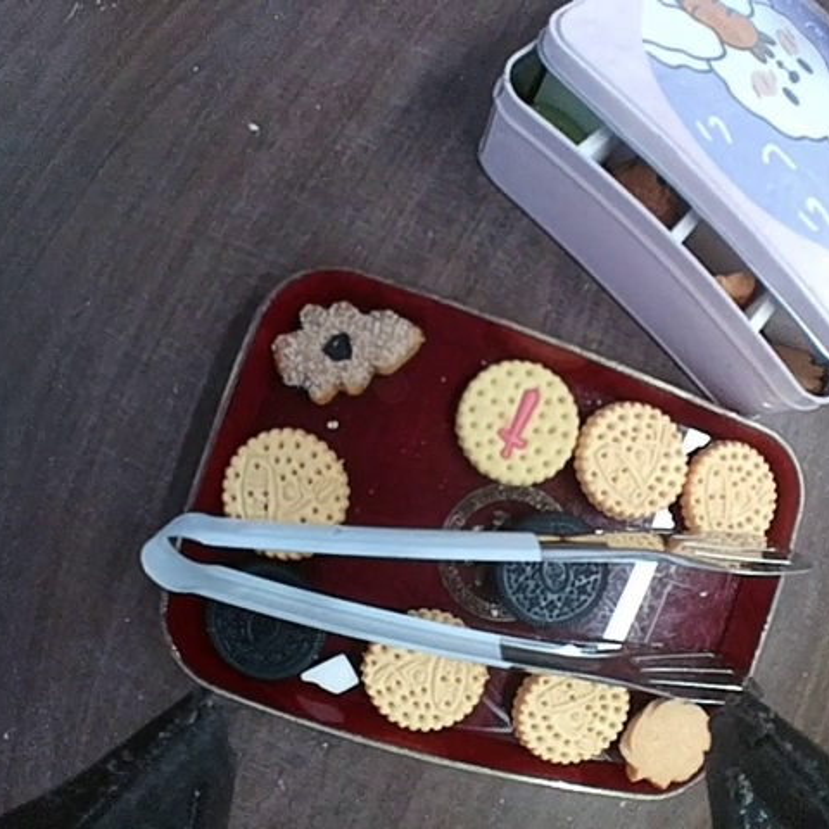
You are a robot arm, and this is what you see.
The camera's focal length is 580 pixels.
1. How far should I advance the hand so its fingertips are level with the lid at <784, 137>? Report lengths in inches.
6.2
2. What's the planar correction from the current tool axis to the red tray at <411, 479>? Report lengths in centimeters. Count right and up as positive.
[-2.2, -2.1]
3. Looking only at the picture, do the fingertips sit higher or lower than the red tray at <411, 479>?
lower
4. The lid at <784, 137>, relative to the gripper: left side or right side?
right
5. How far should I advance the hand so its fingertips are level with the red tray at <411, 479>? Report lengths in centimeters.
13.2
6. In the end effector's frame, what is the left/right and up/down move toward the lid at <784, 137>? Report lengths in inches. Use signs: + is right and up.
[4.9, 4.6]
